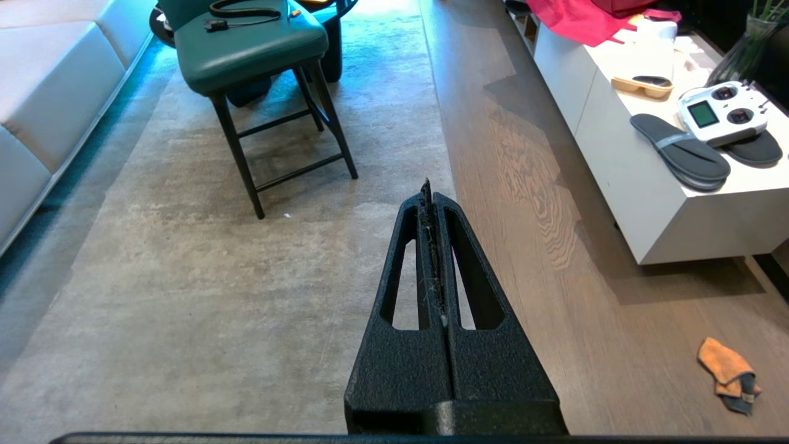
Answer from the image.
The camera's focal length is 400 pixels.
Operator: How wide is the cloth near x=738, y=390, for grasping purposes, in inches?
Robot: Just about 4.1 in.
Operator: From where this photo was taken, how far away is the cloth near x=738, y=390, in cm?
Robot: Close to 99.3 cm.
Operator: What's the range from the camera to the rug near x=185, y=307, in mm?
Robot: About 1327 mm from the camera.
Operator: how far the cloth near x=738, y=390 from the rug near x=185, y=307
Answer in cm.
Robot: About 161.0 cm apart.
